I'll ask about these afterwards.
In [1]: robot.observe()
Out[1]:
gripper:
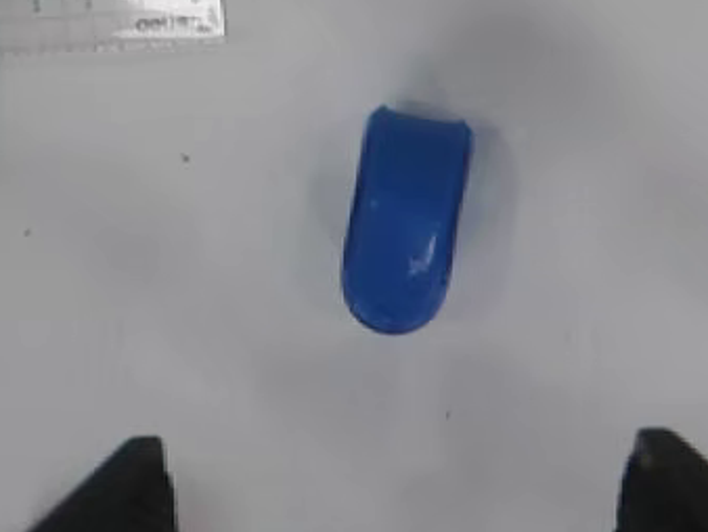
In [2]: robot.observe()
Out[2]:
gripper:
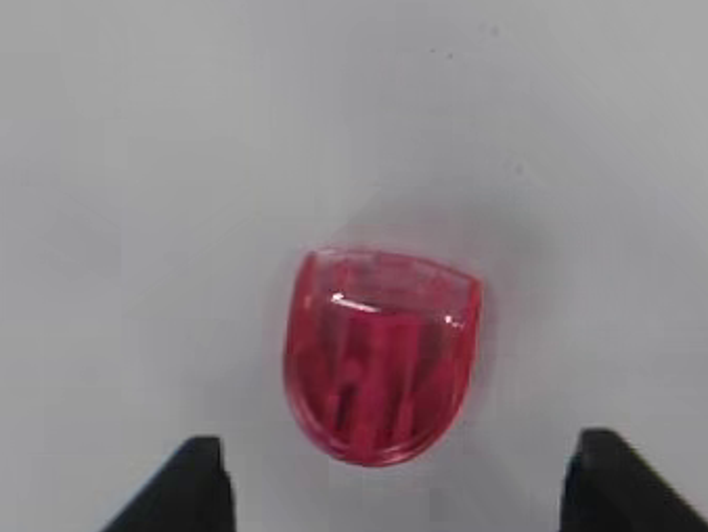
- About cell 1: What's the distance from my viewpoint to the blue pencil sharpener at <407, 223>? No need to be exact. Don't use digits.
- eighteen centimetres
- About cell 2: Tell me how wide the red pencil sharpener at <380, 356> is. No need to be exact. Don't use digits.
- four centimetres
